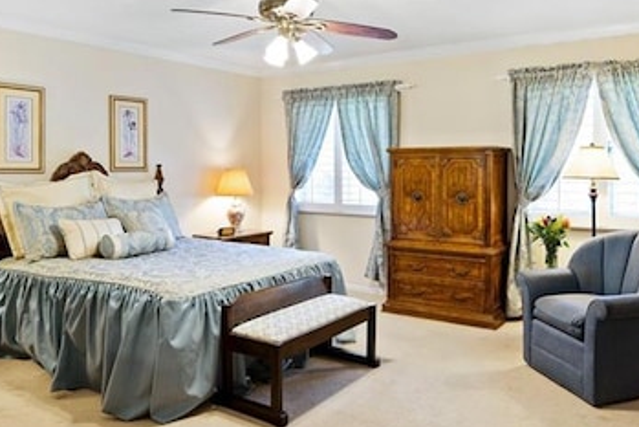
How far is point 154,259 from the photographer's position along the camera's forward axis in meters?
4.06

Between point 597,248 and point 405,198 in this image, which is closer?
point 597,248

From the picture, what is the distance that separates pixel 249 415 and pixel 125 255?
1.58 m

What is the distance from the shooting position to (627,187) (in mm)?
4367

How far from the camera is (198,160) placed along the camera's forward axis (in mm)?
5857

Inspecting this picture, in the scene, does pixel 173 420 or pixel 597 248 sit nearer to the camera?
pixel 173 420

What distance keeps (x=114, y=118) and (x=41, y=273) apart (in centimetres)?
176

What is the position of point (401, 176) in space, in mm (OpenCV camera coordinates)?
(759, -342, 5087)

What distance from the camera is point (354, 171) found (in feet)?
18.8

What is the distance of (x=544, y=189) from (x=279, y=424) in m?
2.94

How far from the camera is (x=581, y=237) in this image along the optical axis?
4568 mm

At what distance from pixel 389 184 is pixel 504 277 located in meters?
1.39

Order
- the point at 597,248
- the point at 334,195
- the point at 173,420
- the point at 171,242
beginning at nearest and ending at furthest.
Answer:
the point at 173,420, the point at 597,248, the point at 171,242, the point at 334,195

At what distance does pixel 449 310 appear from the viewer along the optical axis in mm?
4803

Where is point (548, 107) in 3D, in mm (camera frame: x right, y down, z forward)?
(1925, -894, 4553)

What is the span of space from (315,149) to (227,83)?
3.87 ft

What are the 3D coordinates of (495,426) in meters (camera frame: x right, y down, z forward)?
(0.89, 1.06, 2.88)

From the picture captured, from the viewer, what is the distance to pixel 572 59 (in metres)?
4.47

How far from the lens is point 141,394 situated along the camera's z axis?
311 centimetres

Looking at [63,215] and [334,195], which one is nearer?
[63,215]

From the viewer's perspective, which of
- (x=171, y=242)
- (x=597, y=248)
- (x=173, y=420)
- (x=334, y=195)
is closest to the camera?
(x=173, y=420)

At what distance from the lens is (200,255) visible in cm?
419

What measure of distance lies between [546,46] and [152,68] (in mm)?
3573
